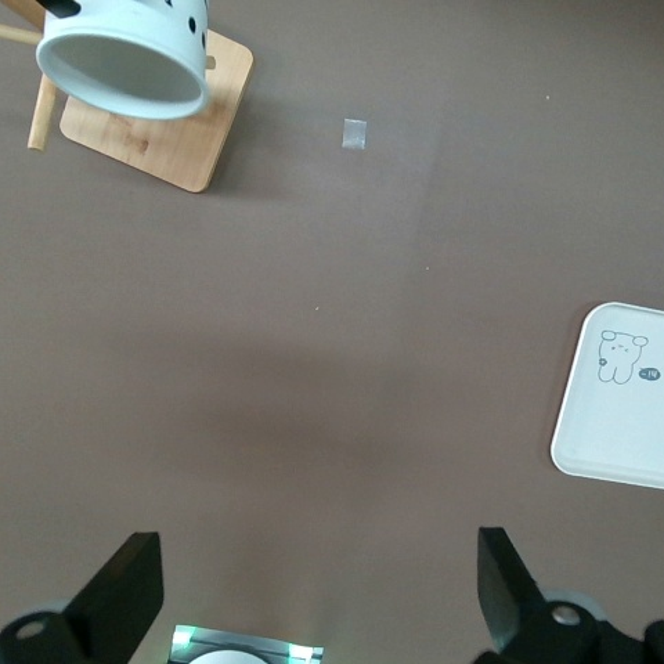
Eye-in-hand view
Compute the x-y correction (tool frame, no approach) needed to point the gripper at the cup. Report lengths in inches. No need to be exact. Format: JSON Count right and up as positive.
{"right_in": -5, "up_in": 9}
